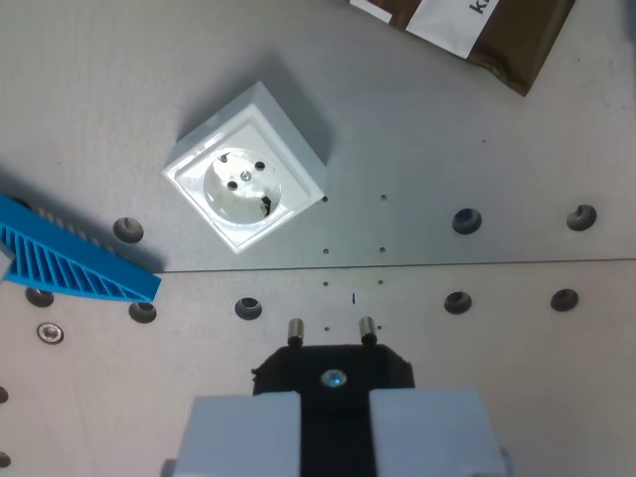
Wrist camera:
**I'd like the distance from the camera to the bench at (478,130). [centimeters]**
Approximately 35.1 cm

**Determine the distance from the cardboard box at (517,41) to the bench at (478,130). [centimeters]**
Approximately 5.7 cm

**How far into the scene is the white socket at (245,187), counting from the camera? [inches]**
Approximately 13.0 in

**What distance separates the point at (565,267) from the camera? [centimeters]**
Approximately 39.7 cm

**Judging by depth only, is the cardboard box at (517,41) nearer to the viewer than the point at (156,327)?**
Yes

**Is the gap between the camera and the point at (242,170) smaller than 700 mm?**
Yes

